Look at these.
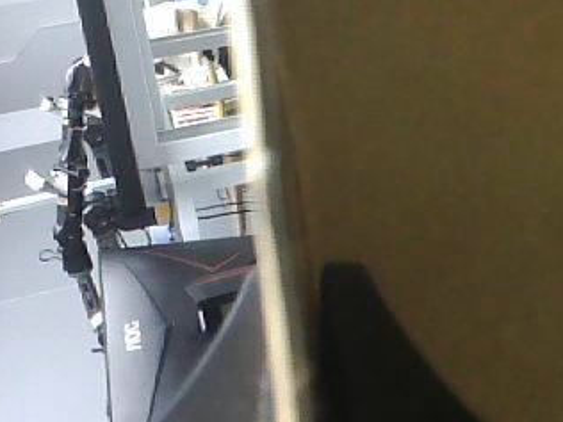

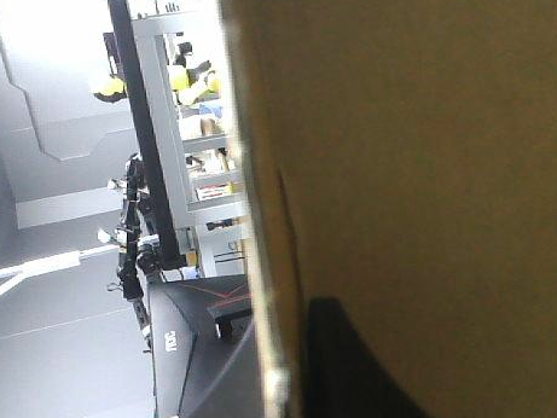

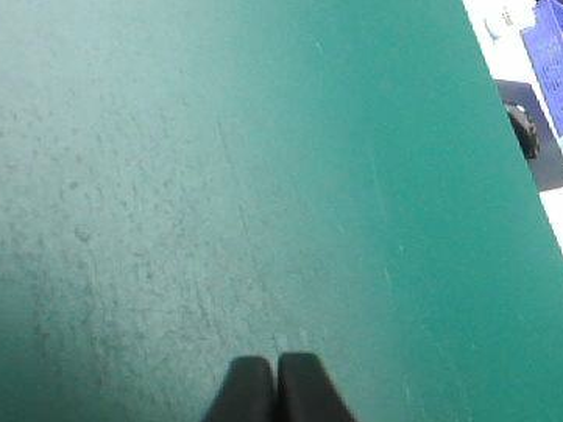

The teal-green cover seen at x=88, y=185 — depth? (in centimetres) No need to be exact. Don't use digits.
Thirty-nine centimetres
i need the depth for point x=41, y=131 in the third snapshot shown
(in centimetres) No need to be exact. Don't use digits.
Thirty-eight centimetres
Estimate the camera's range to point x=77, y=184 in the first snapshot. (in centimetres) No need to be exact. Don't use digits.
One hundred fifty-eight centimetres
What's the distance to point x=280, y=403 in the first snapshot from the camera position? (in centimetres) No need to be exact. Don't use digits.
Nine centimetres
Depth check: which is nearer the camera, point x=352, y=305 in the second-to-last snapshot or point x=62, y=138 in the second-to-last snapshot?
Point x=352, y=305 in the second-to-last snapshot
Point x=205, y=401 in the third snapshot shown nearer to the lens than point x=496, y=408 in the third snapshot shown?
Yes
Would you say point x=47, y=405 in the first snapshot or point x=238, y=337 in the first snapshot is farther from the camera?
Point x=47, y=405 in the first snapshot
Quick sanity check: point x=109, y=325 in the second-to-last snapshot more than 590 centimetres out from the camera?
No
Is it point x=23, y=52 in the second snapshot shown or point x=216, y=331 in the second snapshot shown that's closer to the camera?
Point x=216, y=331 in the second snapshot shown
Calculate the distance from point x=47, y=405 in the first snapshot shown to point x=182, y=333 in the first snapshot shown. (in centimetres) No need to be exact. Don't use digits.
One hundred seventy-eight centimetres
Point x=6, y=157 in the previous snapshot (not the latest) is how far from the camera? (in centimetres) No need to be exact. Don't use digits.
Three hundred seventy-one centimetres
